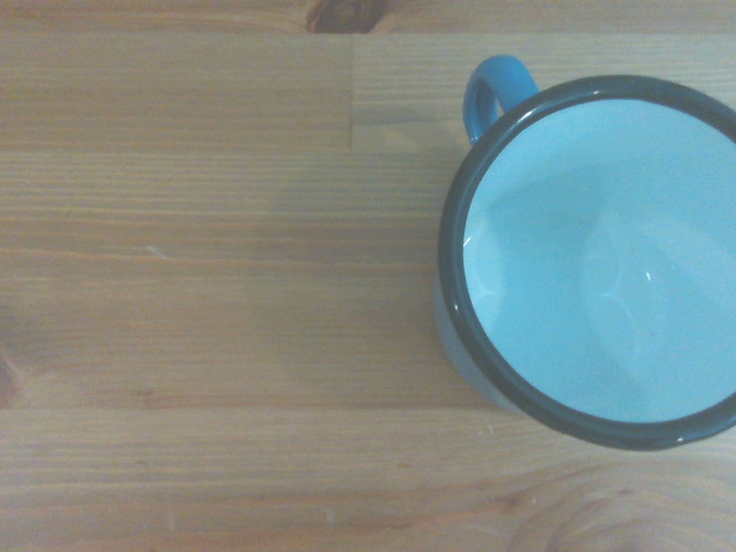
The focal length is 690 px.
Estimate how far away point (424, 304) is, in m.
0.244
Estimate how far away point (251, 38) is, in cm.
26.3
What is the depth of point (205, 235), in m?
0.249
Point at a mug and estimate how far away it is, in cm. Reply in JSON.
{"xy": [593, 258], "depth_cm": 23.9}
